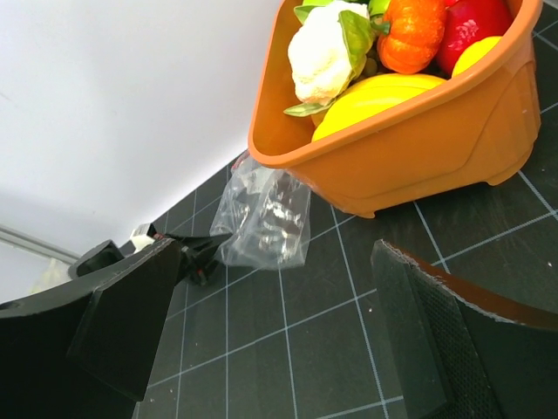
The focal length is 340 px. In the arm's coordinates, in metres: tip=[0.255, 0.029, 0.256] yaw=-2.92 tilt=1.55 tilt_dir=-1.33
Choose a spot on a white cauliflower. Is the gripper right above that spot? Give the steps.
White cauliflower: pixel (318, 57)
Where the gripper would land: (460, 363)
Offset right in the image ≈ -0.005 m
Offset up in the image ≈ 0.278 m
Image right, in the arm's axes = (cos(yaw), sin(yaw)) = (cos(-2.92), sin(-2.92)) = (-0.976, -0.220)
Image up, in the arm's axes = (-sin(yaw), cos(yaw)) = (0.220, -0.976)
Move = offset right × image right + offset up × image up = -0.005 × (-0.976, -0.220) + 0.278 × (0.220, -0.976) = (0.066, -0.270) m
Goal = tip + move = (0.255, 0.029) + (0.066, -0.270) = (0.321, -0.241) m
Distance to move = √(0.066² + (-0.270)²) = 0.278 m
Lined up (within 0.02 m)? 0.278 ≥ 0.02, so no
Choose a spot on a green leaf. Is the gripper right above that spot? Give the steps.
Green leaf: pixel (359, 35)
Where the gripper would land: (460, 363)
Offset right in the image ≈ 0.041 m (measured in the arm's xy plane; from this camera angle, the point appears left of the landing spot)
Offset up in the image ≈ 0.270 m
Image right, in the arm's axes = (cos(yaw), sin(yaw)) = (cos(-2.92), sin(-2.92)) = (-0.976, -0.220)
Image up, in the arm's axes = (-sin(yaw), cos(yaw)) = (0.220, -0.976)
Move = offset right × image right + offset up × image up = 0.041 × (-0.976, -0.220) + 0.270 × (0.220, -0.976) = (0.019, -0.273) m
Goal = tip + move = (0.255, 0.029) + (0.019, -0.273) = (0.274, -0.244) m
Distance to move = √(0.019² + (-0.273)²) = 0.274 m
Lined up (within 0.02 m)? 0.274 ≥ 0.02, so no
